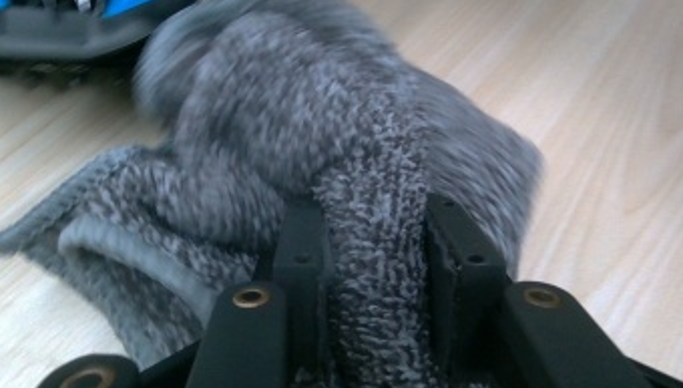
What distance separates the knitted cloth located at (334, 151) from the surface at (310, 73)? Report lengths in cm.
Somewhere around 1.7 cm.
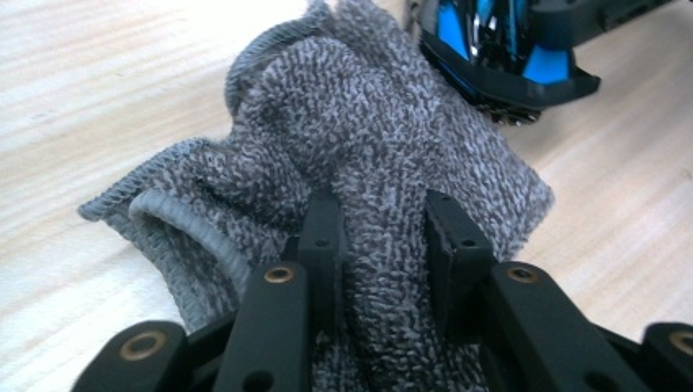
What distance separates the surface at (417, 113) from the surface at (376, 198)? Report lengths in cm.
Somewhere around 2.8 cm.
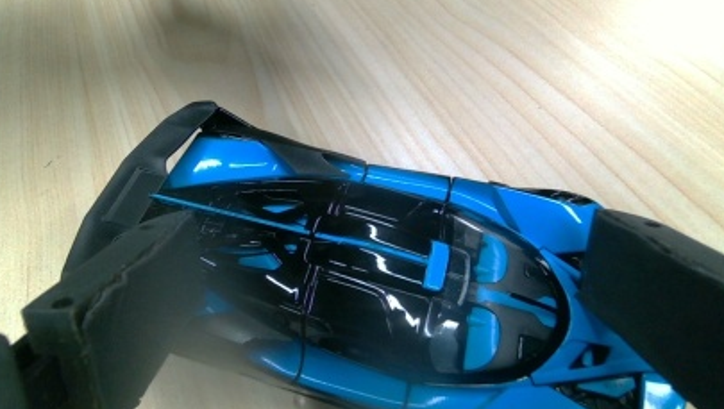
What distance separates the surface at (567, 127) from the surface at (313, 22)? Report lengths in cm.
Somewhere around 12.5 cm.
